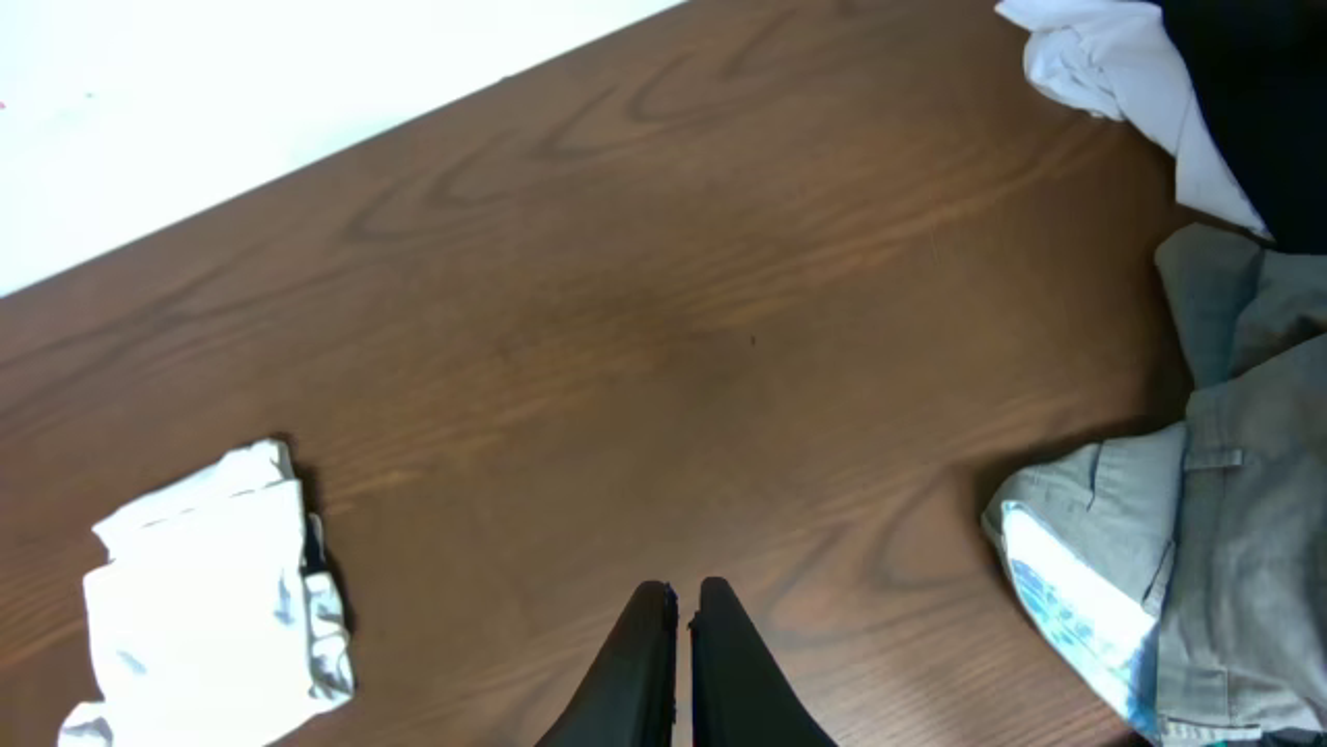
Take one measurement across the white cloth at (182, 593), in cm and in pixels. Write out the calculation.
Physical size ≈ 19.0 cm
Endpoints: (86, 593), (336, 593)
Apparent size = 336 - 86 = 250 px
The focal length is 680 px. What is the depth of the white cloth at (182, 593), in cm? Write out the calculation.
Depth = focal length × physical size / apparent size = 680 × 19.0 / 250 = 51.7 cm
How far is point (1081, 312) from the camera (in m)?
0.541
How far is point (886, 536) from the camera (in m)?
0.499
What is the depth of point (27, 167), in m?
0.561
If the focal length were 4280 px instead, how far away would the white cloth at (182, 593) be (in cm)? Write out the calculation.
Depth = focal length × physical size / apparent size = 4280 × 19.0 / 250 = 325.3 cm
